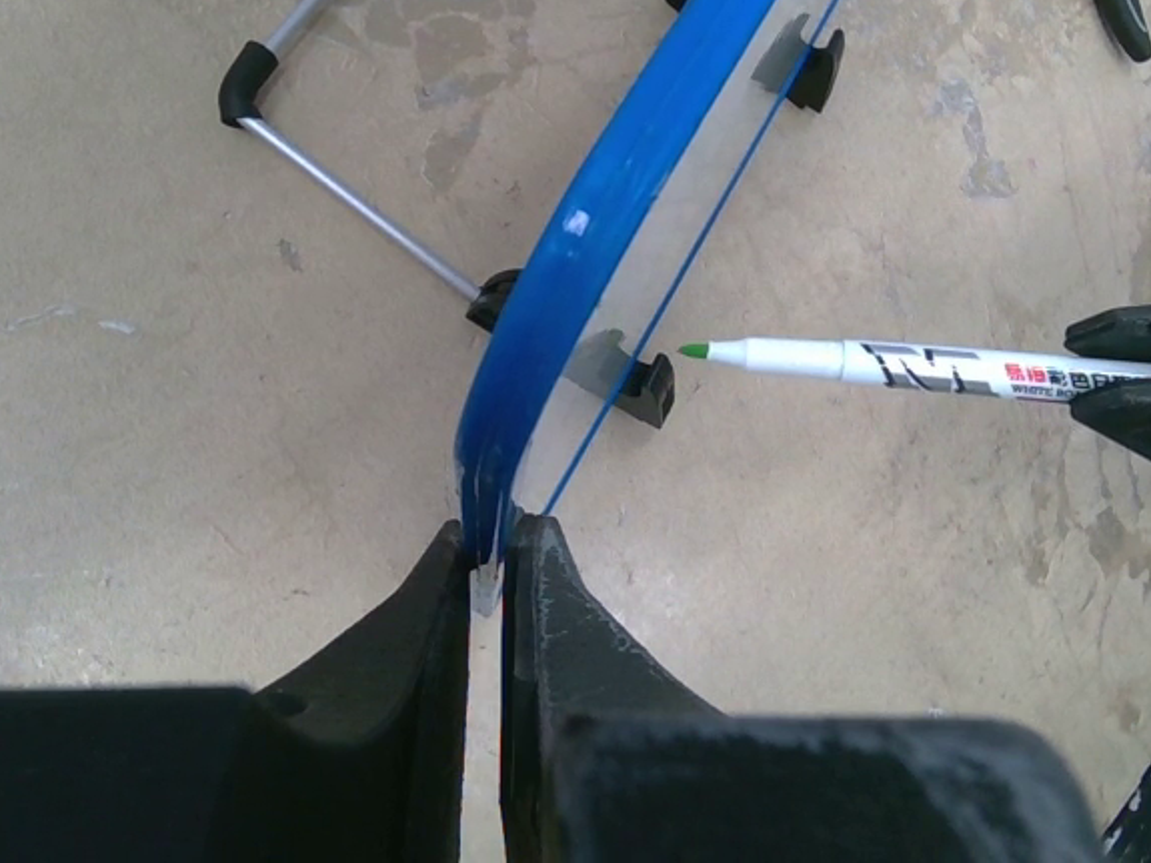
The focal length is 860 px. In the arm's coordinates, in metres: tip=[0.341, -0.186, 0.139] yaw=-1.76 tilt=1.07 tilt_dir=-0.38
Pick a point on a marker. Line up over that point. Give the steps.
Marker: pixel (1029, 377)
Going straight down, the gripper lands at: (389, 542)
Gap right in the image ≈ 0.110 m
Gap up in the image ≈ 0.033 m
Image right, in the arm's axes = (cos(yaw), sin(yaw)) = (cos(-1.76), sin(-1.76)) = (-0.188, -0.982)
Image up, in the arm's axes = (-sin(yaw), cos(yaw)) = (0.982, -0.188)
Move = gap right × image right + gap up × image up = 0.110 × (-0.188, -0.982) + 0.033 × (0.982, -0.188) = (0.012, -0.114) m
New position = tip + move = (0.341, -0.186) + (0.012, -0.114) = (0.353, -0.300) m
Distance to move = √(0.012² + (-0.114)²) = 0.115 m
Already lined up (within 0.02 m)? 0.115 ≥ 0.02, so no
